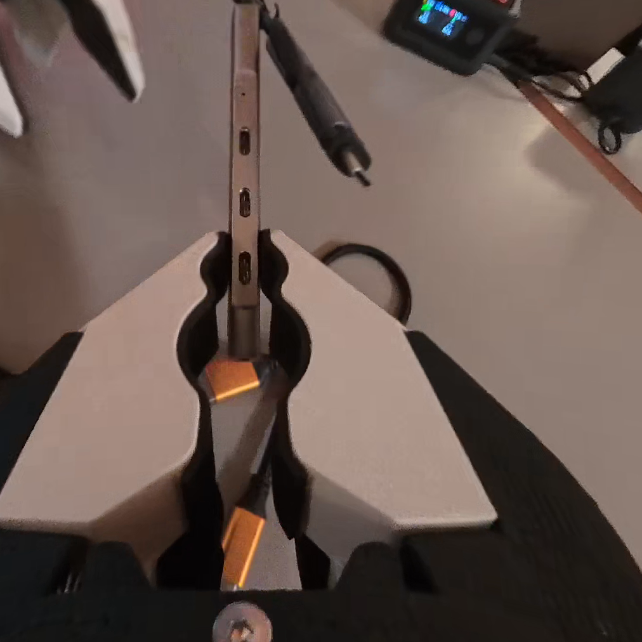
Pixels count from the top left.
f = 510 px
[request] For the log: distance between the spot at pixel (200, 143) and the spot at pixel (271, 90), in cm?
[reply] My estimate is 7.0 cm.
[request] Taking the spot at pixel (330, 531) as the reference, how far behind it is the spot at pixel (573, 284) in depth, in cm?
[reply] by 22.7 cm
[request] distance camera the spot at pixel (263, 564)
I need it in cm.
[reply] Roughly 17.0 cm from the viewpoint.
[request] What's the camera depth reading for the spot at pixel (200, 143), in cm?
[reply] Around 24.6 cm.
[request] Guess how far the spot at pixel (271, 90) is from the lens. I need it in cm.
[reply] The spot at pixel (271, 90) sits about 28.9 cm away.
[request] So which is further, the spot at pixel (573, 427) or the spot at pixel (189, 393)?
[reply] The spot at pixel (573, 427).
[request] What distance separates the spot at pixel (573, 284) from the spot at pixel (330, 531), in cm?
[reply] Best guess: 26.8 cm.
